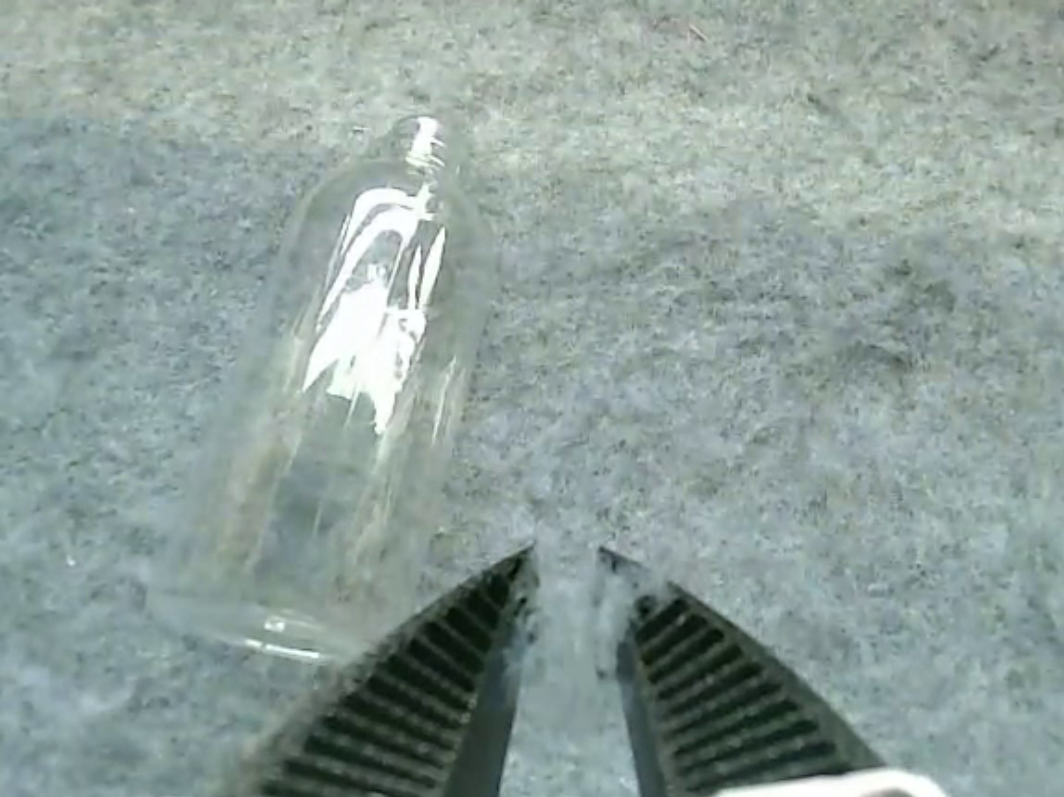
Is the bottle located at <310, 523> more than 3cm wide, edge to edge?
yes
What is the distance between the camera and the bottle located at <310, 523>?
Roughly 16.9cm.
